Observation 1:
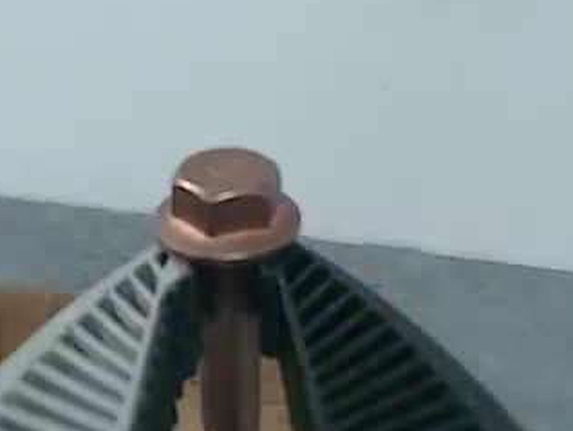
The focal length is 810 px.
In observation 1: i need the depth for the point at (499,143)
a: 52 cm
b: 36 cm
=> a
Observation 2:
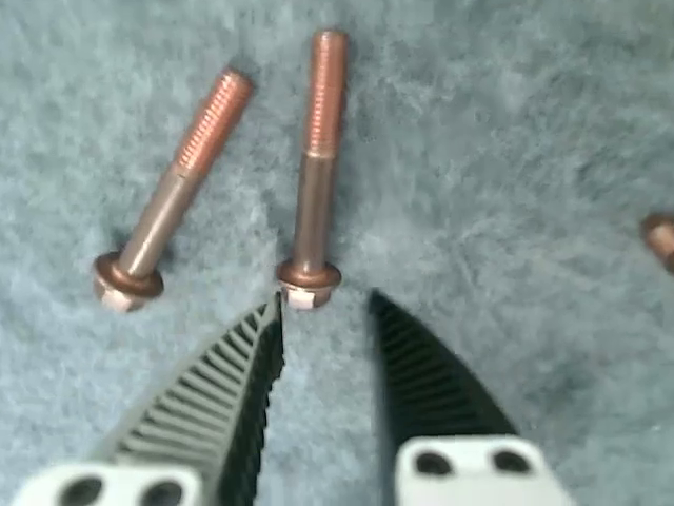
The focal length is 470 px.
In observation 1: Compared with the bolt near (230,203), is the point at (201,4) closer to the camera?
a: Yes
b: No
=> b
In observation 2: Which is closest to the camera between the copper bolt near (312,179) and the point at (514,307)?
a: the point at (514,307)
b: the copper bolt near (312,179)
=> b
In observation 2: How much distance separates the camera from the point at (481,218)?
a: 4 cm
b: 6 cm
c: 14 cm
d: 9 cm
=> c
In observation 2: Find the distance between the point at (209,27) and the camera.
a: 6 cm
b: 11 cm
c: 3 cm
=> b
